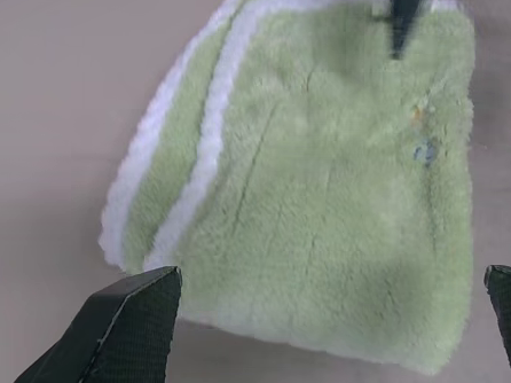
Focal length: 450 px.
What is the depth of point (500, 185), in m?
0.182
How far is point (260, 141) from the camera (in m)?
0.167
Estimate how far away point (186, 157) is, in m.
0.170
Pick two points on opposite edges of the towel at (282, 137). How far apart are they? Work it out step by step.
Actual span: about 12.7 cm
Edges: (147, 109), (469, 177)
Apparent span = sqrt((469 - 147)^2 + (177 - 109)^2) = 329 px
